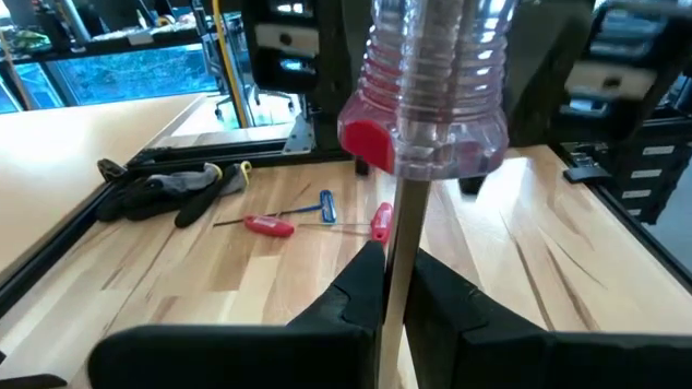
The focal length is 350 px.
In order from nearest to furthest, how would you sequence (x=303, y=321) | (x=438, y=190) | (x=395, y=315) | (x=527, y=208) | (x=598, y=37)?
(x=303, y=321) < (x=395, y=315) < (x=598, y=37) < (x=527, y=208) < (x=438, y=190)

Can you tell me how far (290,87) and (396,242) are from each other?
0.429 feet

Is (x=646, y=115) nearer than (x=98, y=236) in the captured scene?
Yes

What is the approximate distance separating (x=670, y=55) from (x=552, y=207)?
36.0 centimetres

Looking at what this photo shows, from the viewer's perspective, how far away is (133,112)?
100.3cm

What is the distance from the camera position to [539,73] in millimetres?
132

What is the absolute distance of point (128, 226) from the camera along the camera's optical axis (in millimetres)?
530

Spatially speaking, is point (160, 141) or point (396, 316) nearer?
point (396, 316)

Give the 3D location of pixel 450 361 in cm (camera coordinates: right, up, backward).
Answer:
(1.7, -2.8, -5.8)

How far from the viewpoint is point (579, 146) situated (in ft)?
1.89

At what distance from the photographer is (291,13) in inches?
6.39

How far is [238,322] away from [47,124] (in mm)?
1040

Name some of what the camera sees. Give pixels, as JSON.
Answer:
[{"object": "clear-handled screwdriver", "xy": [434, 96]}]

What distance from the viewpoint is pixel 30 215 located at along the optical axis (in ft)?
1.93

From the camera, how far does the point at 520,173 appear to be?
0.53 m

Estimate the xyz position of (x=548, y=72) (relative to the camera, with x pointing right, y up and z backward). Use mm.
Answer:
(77, 46, -133)

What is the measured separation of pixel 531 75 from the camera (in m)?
0.13

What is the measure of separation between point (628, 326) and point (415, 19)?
0.37 metres
